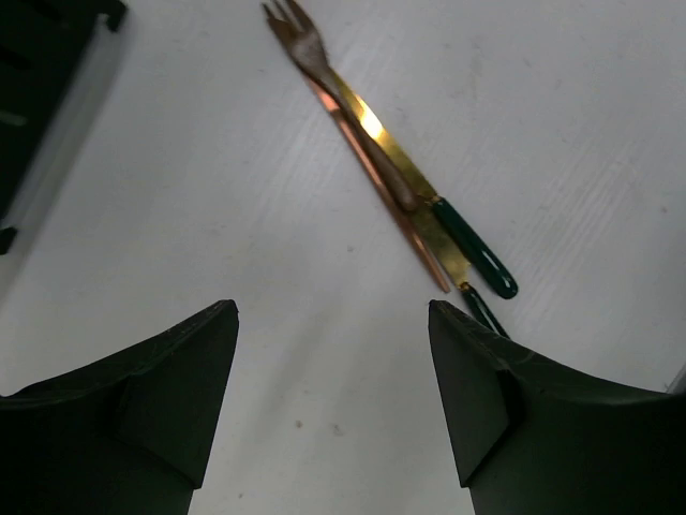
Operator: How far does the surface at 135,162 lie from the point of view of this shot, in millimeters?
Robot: 279 mm
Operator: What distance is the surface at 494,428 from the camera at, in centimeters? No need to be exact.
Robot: 8 cm
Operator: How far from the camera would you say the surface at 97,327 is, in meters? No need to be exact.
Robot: 0.29 m
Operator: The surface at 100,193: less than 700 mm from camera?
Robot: yes
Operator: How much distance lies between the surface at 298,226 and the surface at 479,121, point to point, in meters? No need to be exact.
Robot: 0.14 m
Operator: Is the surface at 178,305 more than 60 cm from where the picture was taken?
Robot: no
